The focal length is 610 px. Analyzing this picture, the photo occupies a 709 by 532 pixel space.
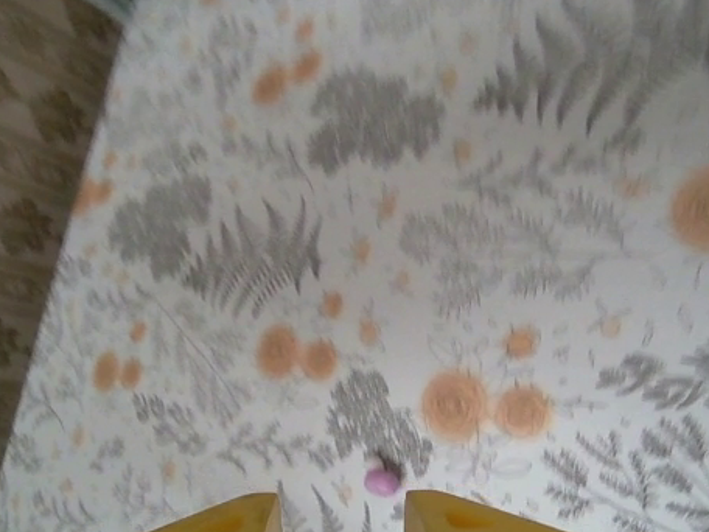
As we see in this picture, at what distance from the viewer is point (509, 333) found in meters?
0.350

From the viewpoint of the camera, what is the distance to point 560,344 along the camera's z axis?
331mm

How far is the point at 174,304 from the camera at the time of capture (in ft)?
1.739

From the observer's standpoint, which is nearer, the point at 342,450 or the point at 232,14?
the point at 342,450

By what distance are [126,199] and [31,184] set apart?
0.179 metres

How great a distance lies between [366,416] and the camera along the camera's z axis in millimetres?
389

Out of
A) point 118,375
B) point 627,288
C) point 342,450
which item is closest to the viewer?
point 627,288

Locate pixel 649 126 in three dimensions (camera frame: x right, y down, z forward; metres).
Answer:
(0.161, -0.076, 0.337)

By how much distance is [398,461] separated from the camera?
36.7 cm

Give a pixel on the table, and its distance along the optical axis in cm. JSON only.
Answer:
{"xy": [580, 226], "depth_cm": 34.3}

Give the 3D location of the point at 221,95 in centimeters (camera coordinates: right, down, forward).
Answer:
(-12.6, -16.0, 57.4)

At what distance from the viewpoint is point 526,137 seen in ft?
1.240

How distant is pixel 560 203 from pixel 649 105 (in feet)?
0.229

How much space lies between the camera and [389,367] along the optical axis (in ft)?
1.274

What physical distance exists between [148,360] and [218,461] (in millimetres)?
130

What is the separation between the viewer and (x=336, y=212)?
1.478 feet

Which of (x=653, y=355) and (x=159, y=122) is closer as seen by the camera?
(x=653, y=355)

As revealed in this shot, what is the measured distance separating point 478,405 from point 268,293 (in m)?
0.192
